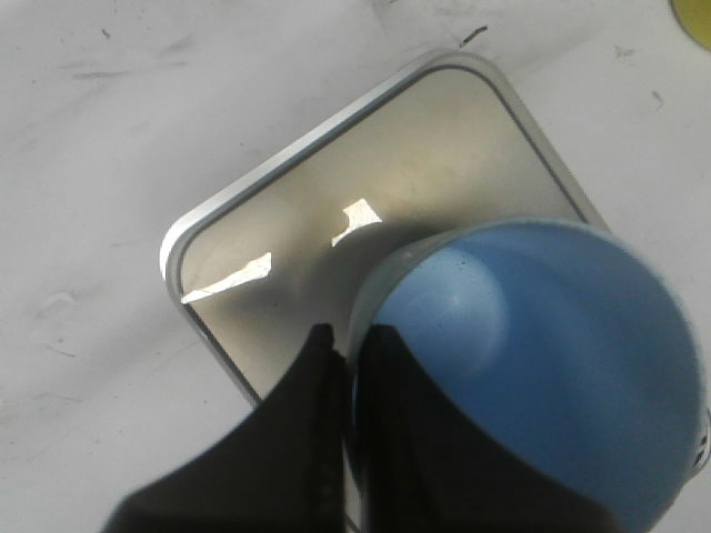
If you stretched a string from the spot at column 356, row 391 straight to the spot at column 56, row 156, how long would it be? [inches] Answer: It comes to 7 in.
So which is further, the spot at column 288, row 479 or the spot at column 534, row 252? Answer: The spot at column 534, row 252 is more distant.
Which is the closer of the two, the spot at column 356, row 391 or the spot at column 4, row 481? Answer: The spot at column 356, row 391 is the nearer one.
What's the depth of the spot at column 56, row 156 in this frame? [inches] Answer: 9 in, roughly.
Work out whether the spot at column 306, row 375 or the spot at column 510, row 92 is the more distant one. Answer: The spot at column 510, row 92 is further.
Give me the direct distance from the spot at column 510, row 92 to the spot at column 534, row 252. [inches] Answer: Best guess: 3 in.
How far is the spot at column 4, row 481 located from the spot at column 288, row 479? [inches] Answer: They're about 8 in apart.
